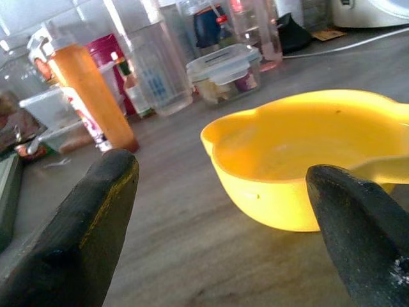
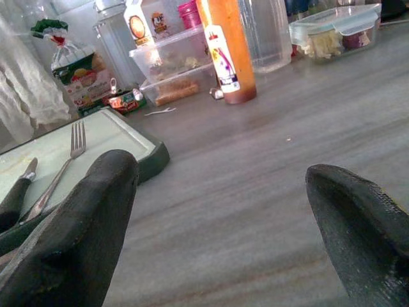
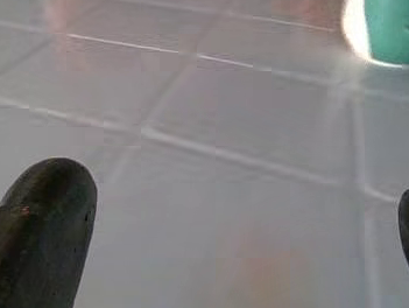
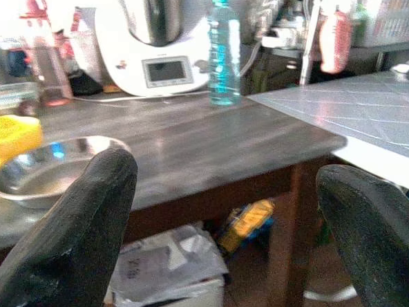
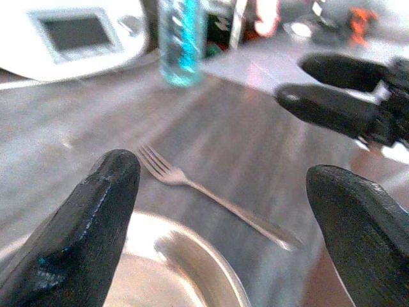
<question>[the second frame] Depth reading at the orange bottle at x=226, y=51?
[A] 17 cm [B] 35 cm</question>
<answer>B</answer>
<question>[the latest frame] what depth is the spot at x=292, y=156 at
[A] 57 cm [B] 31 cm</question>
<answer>B</answer>
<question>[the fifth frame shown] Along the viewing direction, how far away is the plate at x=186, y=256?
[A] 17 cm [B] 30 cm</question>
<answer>A</answer>
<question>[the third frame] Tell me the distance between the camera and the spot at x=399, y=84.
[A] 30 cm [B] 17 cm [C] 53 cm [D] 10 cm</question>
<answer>A</answer>
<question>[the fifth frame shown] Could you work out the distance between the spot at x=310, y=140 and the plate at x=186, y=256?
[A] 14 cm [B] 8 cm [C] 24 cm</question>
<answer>C</answer>
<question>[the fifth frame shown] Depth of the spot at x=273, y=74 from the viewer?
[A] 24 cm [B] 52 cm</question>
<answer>B</answer>
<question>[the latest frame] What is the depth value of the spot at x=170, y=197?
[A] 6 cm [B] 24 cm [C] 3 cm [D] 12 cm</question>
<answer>B</answer>
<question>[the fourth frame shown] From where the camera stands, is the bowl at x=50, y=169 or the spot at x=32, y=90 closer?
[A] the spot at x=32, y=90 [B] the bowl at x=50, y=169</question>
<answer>B</answer>
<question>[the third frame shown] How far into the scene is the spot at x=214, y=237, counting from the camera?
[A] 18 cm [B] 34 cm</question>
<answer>A</answer>
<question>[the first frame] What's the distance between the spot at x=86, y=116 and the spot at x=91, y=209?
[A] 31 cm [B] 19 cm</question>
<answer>A</answer>
